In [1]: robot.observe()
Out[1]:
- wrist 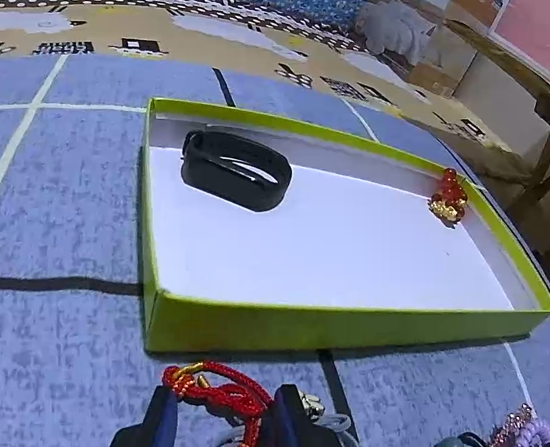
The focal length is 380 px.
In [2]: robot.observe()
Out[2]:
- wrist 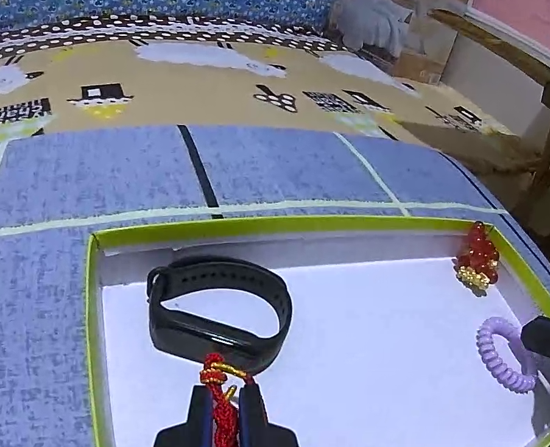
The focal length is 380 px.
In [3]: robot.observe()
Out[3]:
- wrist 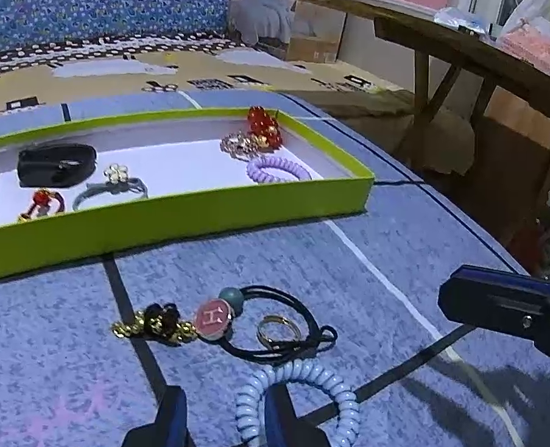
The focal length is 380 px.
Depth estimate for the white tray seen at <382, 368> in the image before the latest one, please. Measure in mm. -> I'd estimate 169 mm.
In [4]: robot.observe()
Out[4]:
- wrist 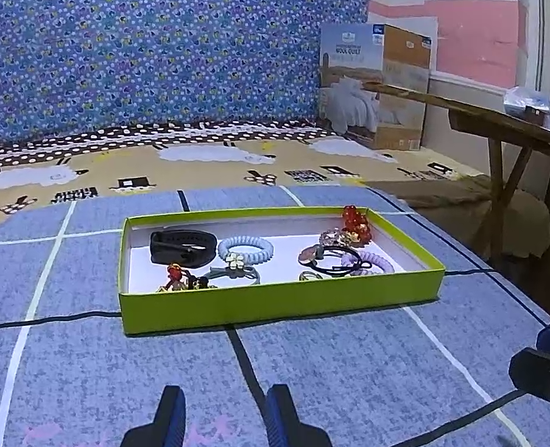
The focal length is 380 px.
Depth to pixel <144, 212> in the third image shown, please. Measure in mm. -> It's 196 mm away.
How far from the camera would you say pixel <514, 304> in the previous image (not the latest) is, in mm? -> About 118 mm.
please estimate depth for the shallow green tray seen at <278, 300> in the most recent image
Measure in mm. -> Looks like 268 mm.
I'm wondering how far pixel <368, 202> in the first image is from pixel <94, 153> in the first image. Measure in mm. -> Close to 187 mm.
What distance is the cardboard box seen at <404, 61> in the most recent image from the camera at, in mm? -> Looks like 1345 mm.
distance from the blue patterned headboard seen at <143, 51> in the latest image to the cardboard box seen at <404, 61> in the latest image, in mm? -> Just about 1011 mm.
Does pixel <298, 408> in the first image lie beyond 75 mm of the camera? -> yes
